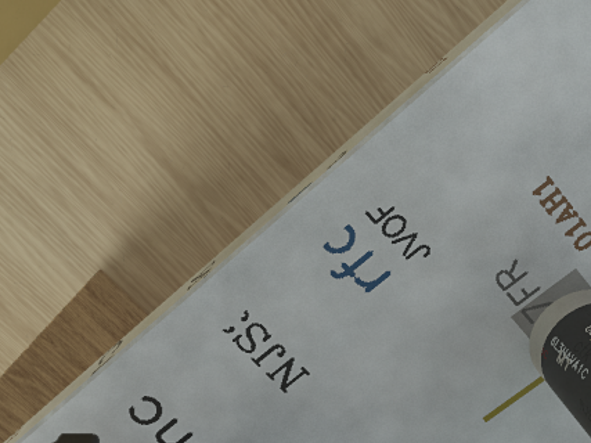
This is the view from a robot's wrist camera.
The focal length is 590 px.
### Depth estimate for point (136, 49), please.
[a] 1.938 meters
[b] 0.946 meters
b

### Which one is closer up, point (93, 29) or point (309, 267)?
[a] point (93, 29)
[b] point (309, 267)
b

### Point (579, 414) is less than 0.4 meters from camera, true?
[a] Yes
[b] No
a

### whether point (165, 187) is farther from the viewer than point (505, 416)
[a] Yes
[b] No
a

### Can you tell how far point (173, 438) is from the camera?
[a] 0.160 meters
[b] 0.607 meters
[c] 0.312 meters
c

